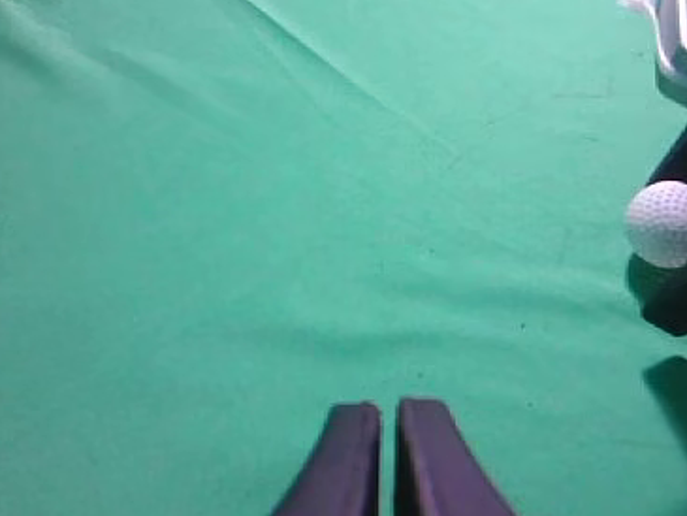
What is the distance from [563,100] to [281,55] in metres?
0.185

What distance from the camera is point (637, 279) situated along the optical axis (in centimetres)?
43.2

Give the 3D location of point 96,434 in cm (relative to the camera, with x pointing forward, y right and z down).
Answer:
(41.9, -10.9, 7.8)

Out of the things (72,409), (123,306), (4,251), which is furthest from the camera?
(4,251)

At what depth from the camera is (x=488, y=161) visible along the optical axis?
19.69 inches

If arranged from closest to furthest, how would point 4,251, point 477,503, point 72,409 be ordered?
1. point 477,503
2. point 72,409
3. point 4,251

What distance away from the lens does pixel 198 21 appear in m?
0.634

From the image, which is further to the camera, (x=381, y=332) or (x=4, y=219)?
(x=4, y=219)

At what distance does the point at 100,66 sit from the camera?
0.612m

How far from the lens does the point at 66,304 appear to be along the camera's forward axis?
474mm

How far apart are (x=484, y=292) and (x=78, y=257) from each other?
0.216 meters

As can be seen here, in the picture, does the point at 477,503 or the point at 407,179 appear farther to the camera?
the point at 407,179

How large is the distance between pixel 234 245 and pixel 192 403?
0.096 metres

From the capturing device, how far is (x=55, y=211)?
0.522 m

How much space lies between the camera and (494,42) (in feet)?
1.876

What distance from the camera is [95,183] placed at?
0.535 meters

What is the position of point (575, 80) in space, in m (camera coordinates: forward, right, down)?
(0.535, 0.136, -0.104)

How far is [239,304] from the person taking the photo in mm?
458

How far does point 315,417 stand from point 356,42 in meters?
0.279

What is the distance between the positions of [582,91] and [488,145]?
0.070 metres

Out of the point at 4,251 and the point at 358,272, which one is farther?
the point at 4,251

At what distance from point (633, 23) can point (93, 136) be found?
0.338 metres

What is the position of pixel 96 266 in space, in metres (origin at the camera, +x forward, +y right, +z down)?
(0.490, -0.129, 0.004)
